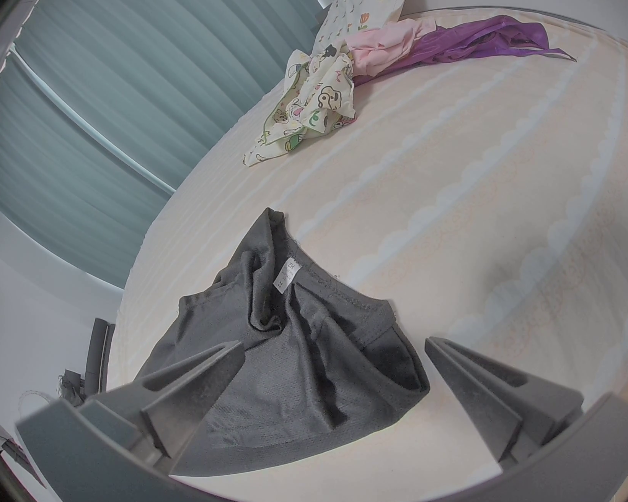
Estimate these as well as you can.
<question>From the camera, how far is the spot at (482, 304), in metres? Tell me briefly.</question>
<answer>Maybe 0.086 meters.</answer>
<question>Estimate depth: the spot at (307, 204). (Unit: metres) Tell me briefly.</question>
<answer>Depth: 0.216 meters.</answer>
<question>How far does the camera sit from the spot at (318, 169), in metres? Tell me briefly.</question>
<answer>It's roughly 0.235 meters from the lens.</answer>
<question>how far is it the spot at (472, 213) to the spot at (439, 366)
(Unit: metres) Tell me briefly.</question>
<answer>It comes to 0.100 meters.</answer>
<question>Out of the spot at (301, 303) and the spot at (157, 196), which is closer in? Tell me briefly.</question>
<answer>The spot at (301, 303), by the look of it.</answer>
